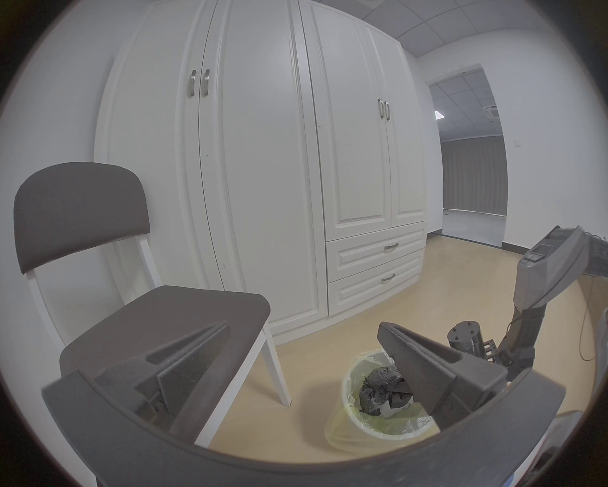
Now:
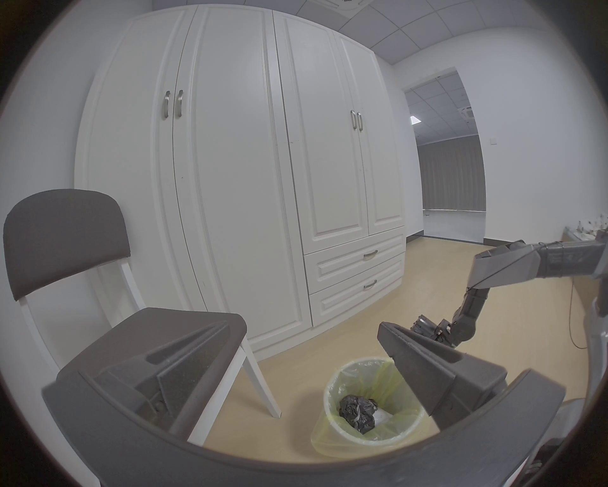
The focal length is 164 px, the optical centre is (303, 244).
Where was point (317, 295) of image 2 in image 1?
[335, 283]
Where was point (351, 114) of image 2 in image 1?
[378, 102]
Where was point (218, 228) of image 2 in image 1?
[242, 208]
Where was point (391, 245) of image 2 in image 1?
[412, 240]
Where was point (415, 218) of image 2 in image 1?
[436, 215]
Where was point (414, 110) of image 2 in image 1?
[438, 105]
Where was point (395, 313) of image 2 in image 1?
[409, 310]
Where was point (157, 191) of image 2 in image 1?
[181, 168]
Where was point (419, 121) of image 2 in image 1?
[442, 116]
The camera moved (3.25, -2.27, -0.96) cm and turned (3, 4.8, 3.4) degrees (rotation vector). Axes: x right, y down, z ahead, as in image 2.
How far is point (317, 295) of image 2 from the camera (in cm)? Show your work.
Match in image 1: (335, 283)
Lens distortion: small
With the camera's turn undone = (335, 283) rotated by (-3, -4.8, -3.4) degrees = (324, 290)
Parallax in x = 324 - 317 = 7 px, too small to triangulate
Estimated depth ≈ 72.1 cm
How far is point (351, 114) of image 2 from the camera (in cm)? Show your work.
Match in image 1: (378, 102)
Lens distortion: too large to triangulate
Estimated depth ≈ 67.5 cm
